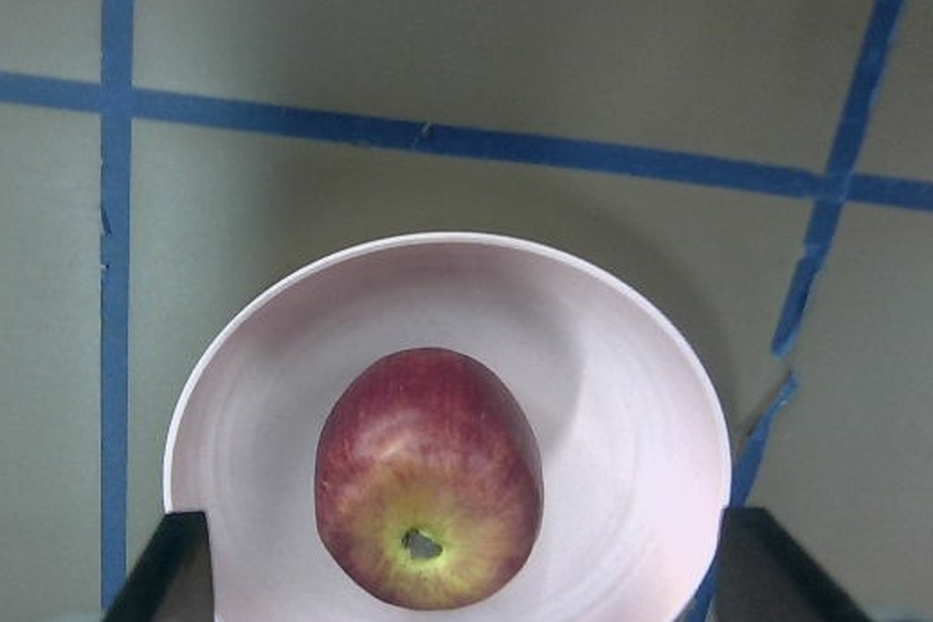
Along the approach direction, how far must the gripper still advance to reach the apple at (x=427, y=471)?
0.075 m in the pointing direction.
